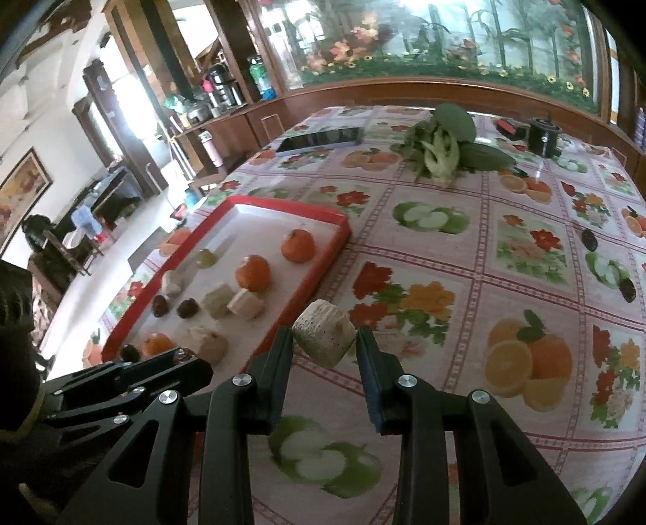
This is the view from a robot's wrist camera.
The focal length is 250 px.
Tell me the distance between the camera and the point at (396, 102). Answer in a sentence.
From where the picture was taken, the point at (396, 102) is about 95.5 cm away.

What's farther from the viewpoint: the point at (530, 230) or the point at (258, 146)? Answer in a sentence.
In terms of distance to the camera, between the point at (530, 230) and the point at (258, 146) the larger belongs to the point at (258, 146).

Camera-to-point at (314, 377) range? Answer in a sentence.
Along the camera's viewing axis, the point at (314, 377) is 17.5 cm out.

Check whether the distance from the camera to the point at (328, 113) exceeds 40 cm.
yes

